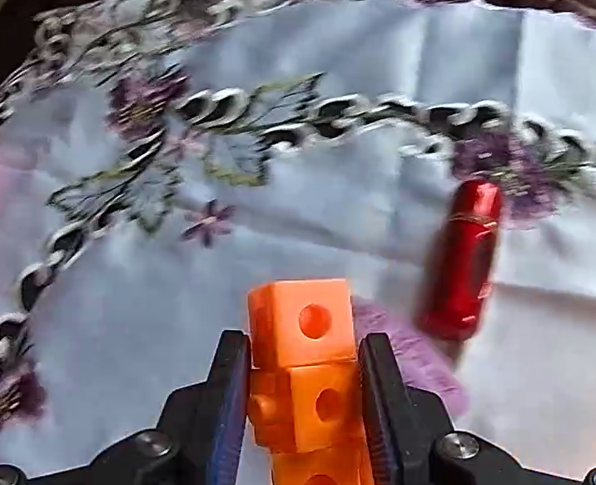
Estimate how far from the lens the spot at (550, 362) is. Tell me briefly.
I'd say 191 mm.
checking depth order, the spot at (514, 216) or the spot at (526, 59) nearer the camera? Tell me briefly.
I'd say the spot at (514, 216).
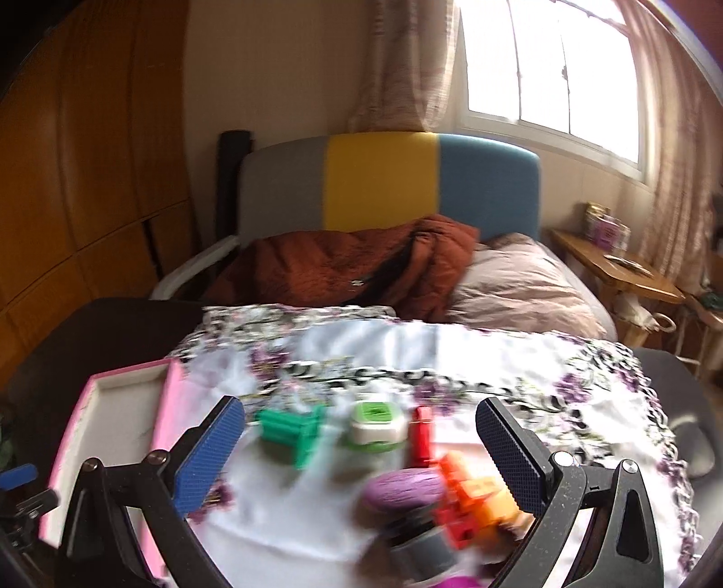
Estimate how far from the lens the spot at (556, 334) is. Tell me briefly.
I'd say 409 mm.
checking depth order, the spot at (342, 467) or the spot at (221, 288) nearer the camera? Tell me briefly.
I'd say the spot at (342, 467).
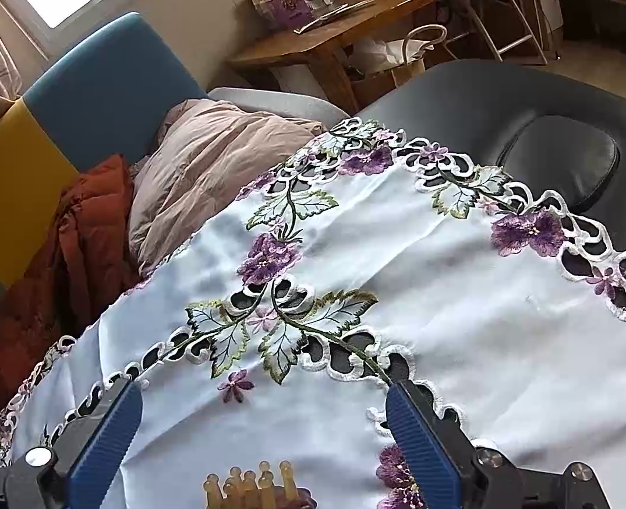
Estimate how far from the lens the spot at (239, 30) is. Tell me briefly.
I'd say 1067 mm.
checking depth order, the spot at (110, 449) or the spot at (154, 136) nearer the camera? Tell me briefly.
I'd say the spot at (110, 449).
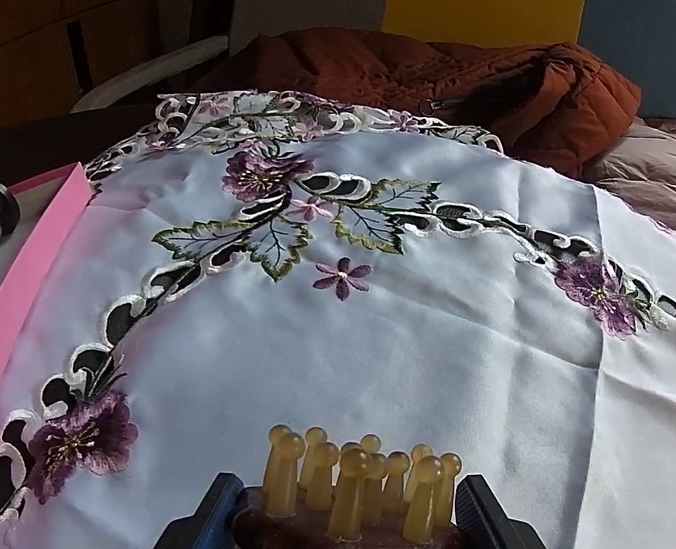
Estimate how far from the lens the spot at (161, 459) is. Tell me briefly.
I'd say 130 mm.
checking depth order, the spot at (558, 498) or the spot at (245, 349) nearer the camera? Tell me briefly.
I'd say the spot at (558, 498).
